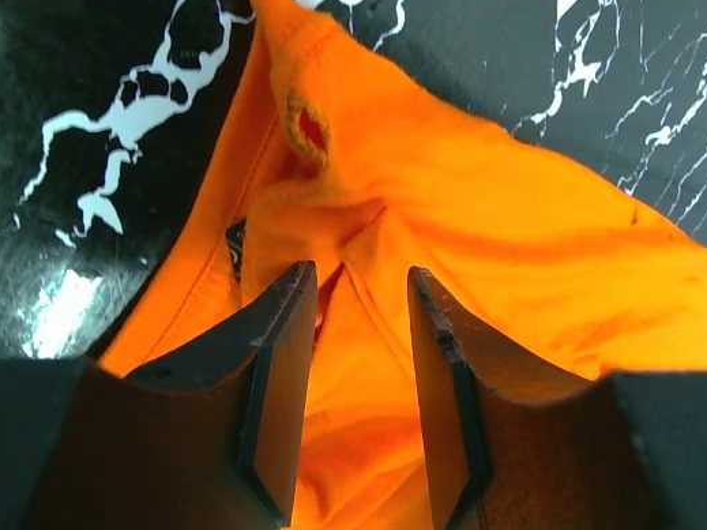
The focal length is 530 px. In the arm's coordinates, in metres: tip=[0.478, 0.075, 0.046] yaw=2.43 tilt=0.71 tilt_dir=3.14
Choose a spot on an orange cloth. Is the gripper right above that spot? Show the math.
Orange cloth: at (353, 173)
Going straight down, the gripper lands at: (332, 253)
Error right in the image ≈ 0.006 m
Error up in the image ≈ 0.025 m
Image right, in the arm's axes = (cos(yaw), sin(yaw)) = (cos(2.43), sin(2.43)) = (-0.757, 0.653)
Image up, in the arm's axes = (-sin(yaw), cos(yaw)) = (-0.653, -0.757)
Move = error right * image right + error up * image up = 0.006 * (-0.757, 0.653) + 0.025 * (-0.653, -0.757) = (-0.021, -0.015) m
New position = tip + move = (0.478, 0.075) + (-0.021, -0.015) = (0.457, 0.060) m
Distance to move = sqrt((-0.021)^2 + (-0.015)^2) = 0.026 m
Lined up (within 0.02 m)? 0.026 >= 0.02, so no
